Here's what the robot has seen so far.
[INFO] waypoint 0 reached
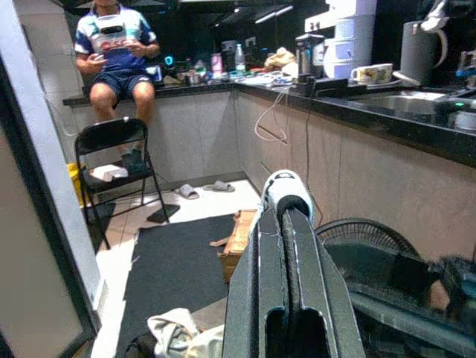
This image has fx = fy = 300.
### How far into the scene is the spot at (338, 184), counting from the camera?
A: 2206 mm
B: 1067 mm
B: 1067 mm

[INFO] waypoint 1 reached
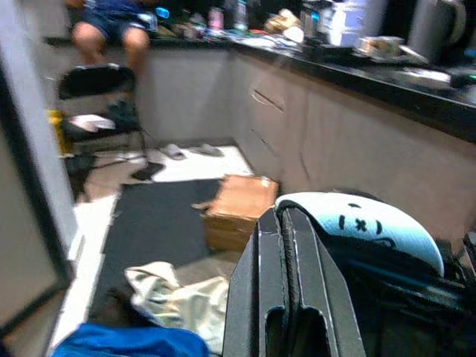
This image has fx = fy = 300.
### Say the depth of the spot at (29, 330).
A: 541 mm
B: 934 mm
B: 934 mm

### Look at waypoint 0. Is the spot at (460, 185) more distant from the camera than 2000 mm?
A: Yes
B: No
B: No

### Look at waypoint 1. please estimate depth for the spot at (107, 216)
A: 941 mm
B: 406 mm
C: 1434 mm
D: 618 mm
C: 1434 mm

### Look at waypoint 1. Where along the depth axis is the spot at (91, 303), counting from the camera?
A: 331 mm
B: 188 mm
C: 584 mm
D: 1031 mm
D: 1031 mm

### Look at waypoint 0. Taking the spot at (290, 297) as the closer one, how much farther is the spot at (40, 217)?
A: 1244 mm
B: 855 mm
B: 855 mm

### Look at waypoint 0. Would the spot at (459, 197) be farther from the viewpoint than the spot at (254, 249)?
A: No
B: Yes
B: Yes

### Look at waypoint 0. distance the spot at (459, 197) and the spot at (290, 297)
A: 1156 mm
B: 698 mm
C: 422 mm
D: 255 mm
B: 698 mm

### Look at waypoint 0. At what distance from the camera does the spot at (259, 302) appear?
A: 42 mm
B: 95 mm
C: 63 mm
C: 63 mm

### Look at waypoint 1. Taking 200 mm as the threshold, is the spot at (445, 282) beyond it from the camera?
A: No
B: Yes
A: No

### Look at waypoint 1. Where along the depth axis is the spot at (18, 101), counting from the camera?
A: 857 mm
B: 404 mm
A: 857 mm

